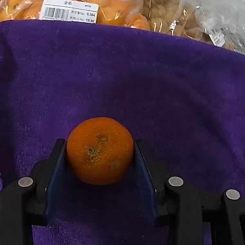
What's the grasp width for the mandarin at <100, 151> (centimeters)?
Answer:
approx. 3.7 centimeters
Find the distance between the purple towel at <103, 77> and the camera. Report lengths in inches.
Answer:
approx. 6.7 inches
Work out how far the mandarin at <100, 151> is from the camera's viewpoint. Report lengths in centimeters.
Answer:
approx. 10.0 centimeters
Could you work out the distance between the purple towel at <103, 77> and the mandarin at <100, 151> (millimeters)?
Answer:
approx. 84 millimeters
